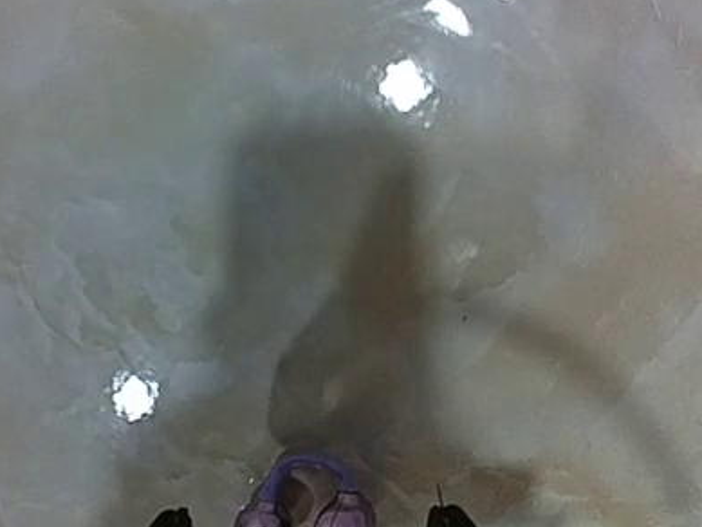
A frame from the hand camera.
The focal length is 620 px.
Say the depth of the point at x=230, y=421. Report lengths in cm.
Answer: 12.3cm.
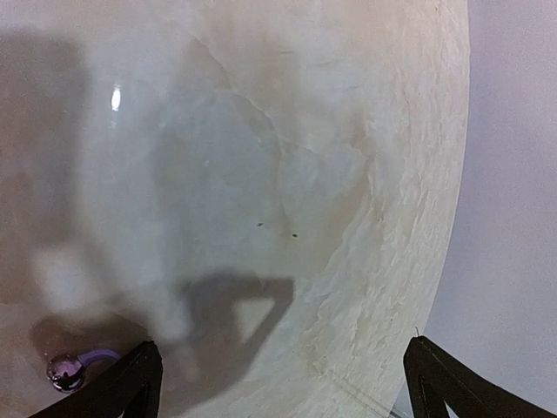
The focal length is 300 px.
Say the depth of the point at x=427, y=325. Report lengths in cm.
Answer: 41.0cm.
